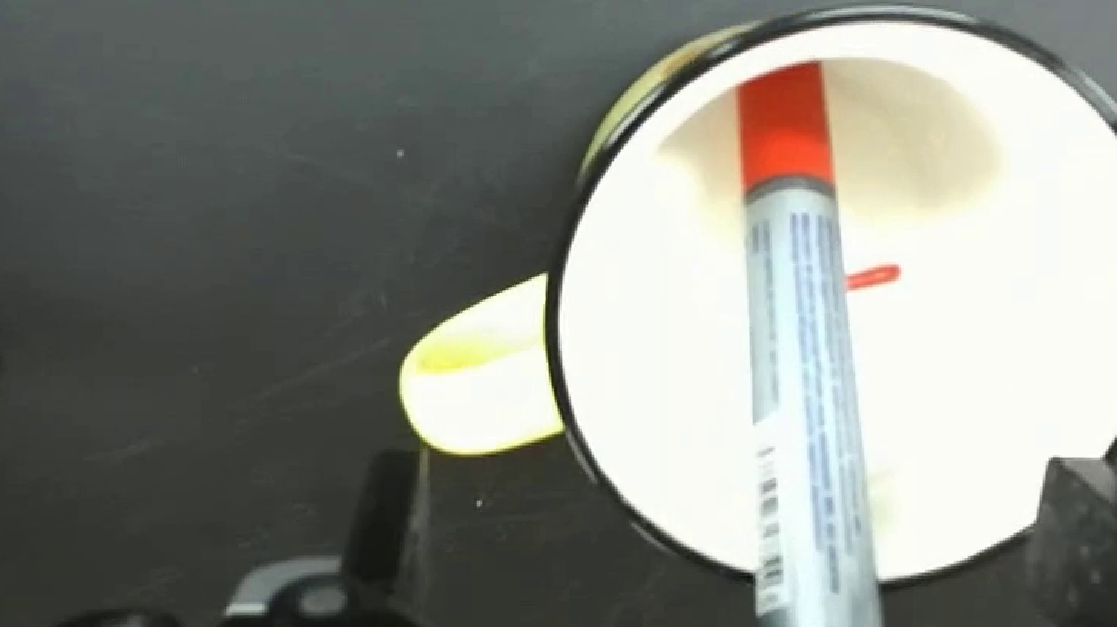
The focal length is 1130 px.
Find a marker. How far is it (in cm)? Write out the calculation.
Position in the image: (817, 537)
Edge pixels: (754, 388), (854, 385)
Apparent size = sqrt((854 - 754)^2 + (388 - 385)^2) = 100 px
True size: about 1.6 cm
Depth = focal length * true size / apparent size = 1130 * 1.6 / 100 = 18.1 cm
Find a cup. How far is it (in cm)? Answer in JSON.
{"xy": [993, 166], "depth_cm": 17.9}
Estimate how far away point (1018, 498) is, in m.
0.18
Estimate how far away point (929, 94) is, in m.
0.19
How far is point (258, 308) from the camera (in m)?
0.27
